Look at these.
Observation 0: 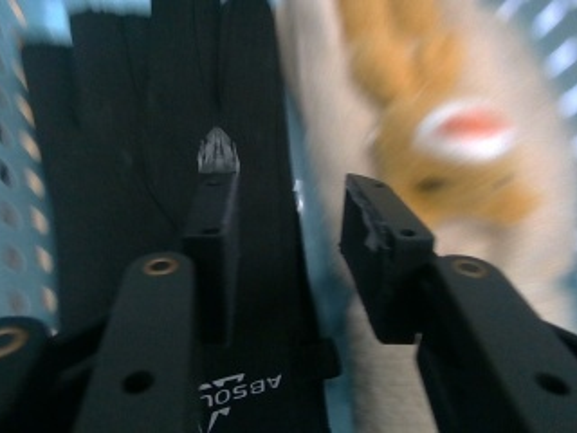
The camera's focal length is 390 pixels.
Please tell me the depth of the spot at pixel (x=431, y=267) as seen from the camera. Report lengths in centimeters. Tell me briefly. Its depth is about 7.9 cm.
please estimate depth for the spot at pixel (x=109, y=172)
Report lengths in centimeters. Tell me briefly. It's about 12.7 cm away.
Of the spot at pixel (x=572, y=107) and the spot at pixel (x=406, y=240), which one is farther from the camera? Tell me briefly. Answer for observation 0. The spot at pixel (x=572, y=107) is farther.
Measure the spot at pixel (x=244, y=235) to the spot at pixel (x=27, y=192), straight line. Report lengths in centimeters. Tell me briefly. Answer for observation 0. Somewhere around 8.5 cm.
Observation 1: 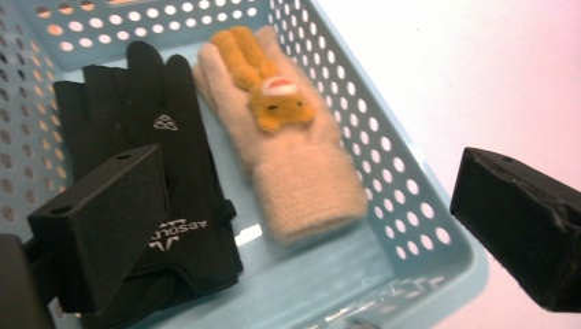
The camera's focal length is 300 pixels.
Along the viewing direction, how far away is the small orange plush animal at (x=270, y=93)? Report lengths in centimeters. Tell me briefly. Maybe 19.7 cm.
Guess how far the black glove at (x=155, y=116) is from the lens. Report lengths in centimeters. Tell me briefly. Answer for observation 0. About 13.1 cm from the camera.
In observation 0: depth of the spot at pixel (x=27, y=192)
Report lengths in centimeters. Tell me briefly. It's 14.2 cm away.
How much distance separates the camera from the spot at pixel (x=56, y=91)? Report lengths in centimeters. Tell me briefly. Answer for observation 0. About 13.7 cm from the camera.
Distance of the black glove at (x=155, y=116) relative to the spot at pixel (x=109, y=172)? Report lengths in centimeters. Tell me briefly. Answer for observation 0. Straight line: 2.5 cm.
